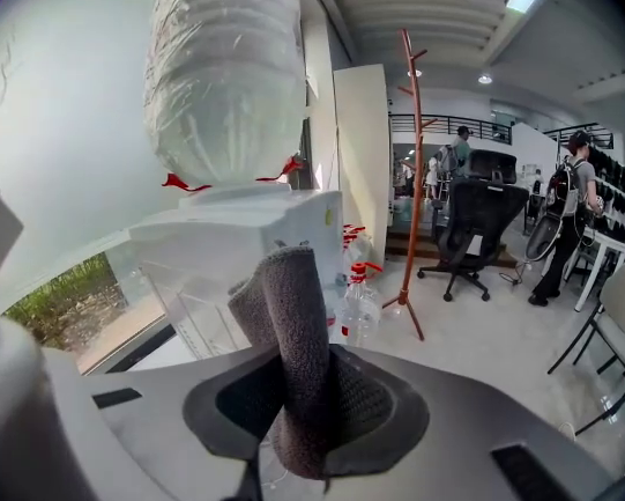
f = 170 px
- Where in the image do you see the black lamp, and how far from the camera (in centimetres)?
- I can't tell, because I don't see any black lamp.
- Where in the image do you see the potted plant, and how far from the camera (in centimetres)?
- This image doesn't seem to have a potted plant in it.
